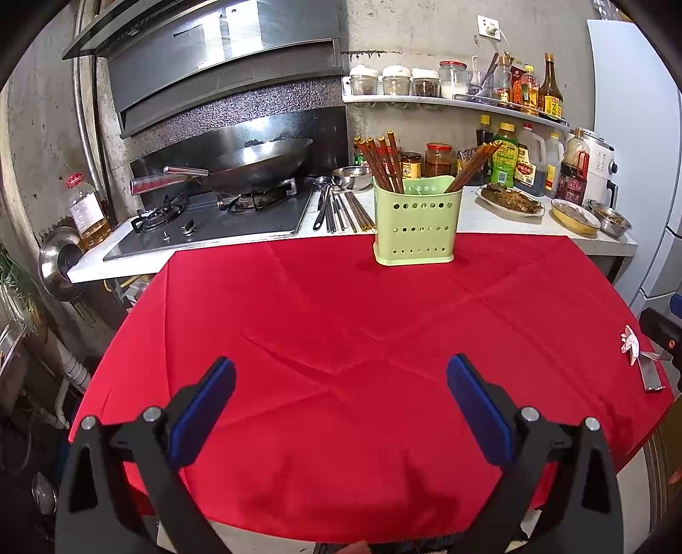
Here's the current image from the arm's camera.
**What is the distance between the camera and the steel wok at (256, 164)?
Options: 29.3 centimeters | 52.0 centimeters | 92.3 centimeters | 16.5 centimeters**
52.0 centimeters

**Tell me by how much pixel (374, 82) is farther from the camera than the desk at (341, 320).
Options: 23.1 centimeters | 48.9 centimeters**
23.1 centimeters

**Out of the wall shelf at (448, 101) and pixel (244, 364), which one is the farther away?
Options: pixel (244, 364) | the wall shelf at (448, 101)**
the wall shelf at (448, 101)

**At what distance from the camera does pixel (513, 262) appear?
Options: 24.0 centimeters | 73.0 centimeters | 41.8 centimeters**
41.8 centimeters

